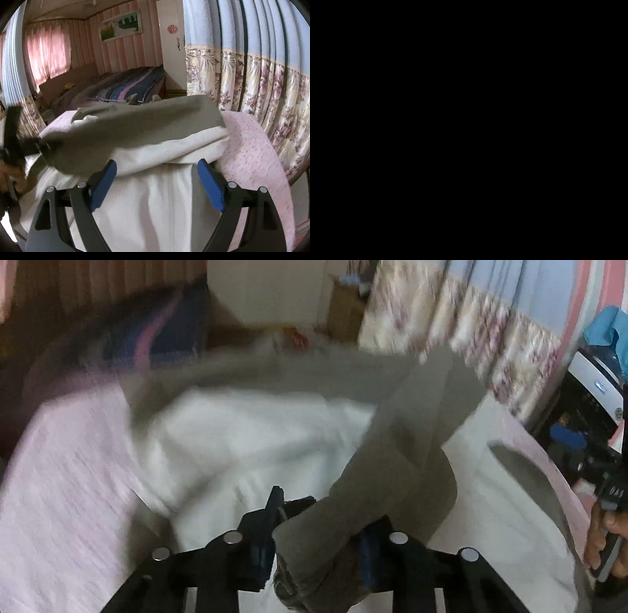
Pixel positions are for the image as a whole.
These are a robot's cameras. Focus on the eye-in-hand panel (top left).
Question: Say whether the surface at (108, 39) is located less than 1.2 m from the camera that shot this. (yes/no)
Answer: No.

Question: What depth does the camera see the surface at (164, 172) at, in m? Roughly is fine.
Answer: 0.23 m or so.

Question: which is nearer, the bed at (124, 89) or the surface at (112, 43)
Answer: It's the bed at (124, 89).

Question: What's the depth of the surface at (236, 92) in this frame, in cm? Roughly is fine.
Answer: Approximately 37 cm.

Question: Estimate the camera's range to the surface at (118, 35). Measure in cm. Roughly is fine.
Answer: 250 cm, roughly.

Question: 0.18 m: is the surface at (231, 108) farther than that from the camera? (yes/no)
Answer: Yes.

